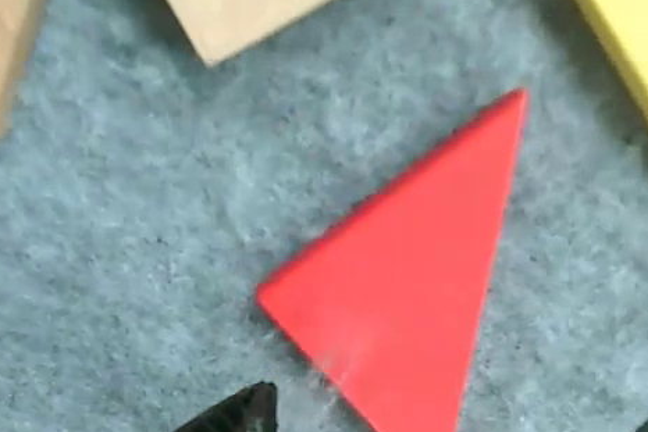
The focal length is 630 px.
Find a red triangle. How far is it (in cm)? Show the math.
Location: (380, 300)
Endpoints: (302, 251), (486, 293)
Apparent span = sqrt((486 - 302)**2 + (293 - 251)**2) = 189 px
True span ~ 4.0 cm
Distance = focal length * true span / apparent span = 630 * 4.0 / 189 = 13.3 cm
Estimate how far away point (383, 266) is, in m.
0.131
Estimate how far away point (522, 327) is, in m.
0.146
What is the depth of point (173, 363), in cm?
15.1
